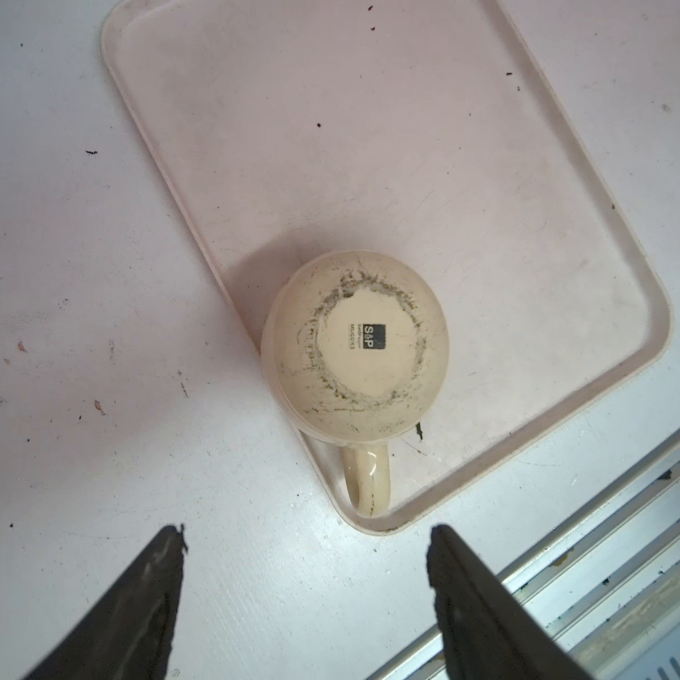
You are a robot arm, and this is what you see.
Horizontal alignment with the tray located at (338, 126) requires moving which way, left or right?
Easy: right.
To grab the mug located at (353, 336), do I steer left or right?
Easy: right.
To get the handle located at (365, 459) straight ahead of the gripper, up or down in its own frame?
It's down in the gripper's frame.
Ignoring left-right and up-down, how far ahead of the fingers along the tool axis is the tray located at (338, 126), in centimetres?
Approx. 24.5 centimetres.
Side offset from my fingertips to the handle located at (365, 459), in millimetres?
About 32 millimetres to the right.
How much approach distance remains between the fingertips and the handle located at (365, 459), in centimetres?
It's 8.4 centimetres.
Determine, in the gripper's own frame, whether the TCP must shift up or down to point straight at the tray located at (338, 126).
Shift up.
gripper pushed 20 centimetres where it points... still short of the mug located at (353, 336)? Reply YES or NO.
NO
